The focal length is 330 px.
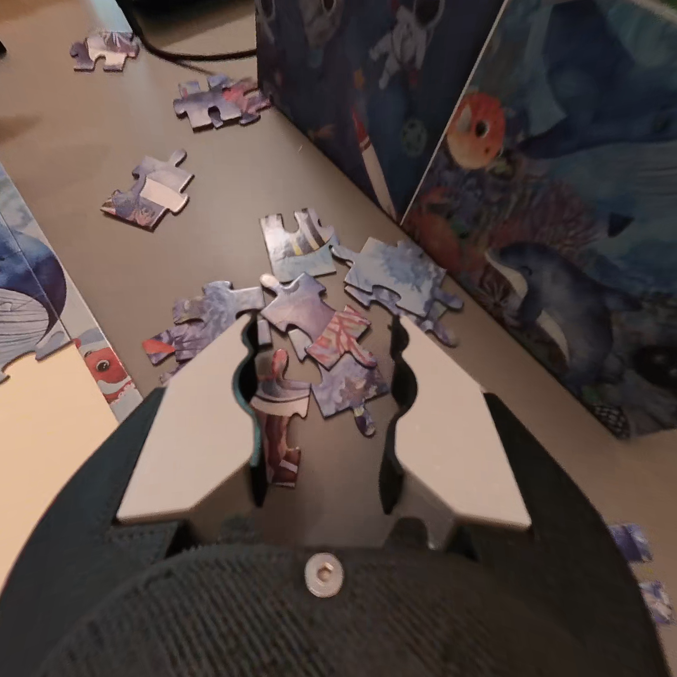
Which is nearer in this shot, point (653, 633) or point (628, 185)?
point (653, 633)

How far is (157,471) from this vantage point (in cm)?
6.7

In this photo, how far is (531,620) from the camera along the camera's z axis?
1.80 inches

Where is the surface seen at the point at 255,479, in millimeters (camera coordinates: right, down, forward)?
(-19, 31, 72)

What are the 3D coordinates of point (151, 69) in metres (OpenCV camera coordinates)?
(-0.137, -0.195, 0.241)

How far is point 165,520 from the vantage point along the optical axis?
59mm

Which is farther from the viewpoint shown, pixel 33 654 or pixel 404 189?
pixel 404 189

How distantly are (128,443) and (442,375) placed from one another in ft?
0.270

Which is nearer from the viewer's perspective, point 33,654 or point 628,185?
point 33,654

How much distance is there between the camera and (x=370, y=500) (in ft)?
0.465

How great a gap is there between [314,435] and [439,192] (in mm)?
132

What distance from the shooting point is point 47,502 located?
13.3 cm

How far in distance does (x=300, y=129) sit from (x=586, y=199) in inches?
6.90

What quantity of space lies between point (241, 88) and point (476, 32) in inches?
6.88

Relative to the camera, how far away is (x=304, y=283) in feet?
0.585

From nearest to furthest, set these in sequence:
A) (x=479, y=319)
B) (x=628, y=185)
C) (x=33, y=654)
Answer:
1. (x=33, y=654)
2. (x=628, y=185)
3. (x=479, y=319)

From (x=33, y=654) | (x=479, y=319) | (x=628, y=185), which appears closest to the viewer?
(x=33, y=654)

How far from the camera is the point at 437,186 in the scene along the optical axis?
0.166 metres

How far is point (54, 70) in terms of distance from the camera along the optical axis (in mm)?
234

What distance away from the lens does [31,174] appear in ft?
0.648

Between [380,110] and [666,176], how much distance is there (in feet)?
0.394

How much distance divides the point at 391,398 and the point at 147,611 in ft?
0.417

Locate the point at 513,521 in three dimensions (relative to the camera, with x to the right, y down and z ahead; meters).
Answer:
(0.032, 0.034, 0.062)
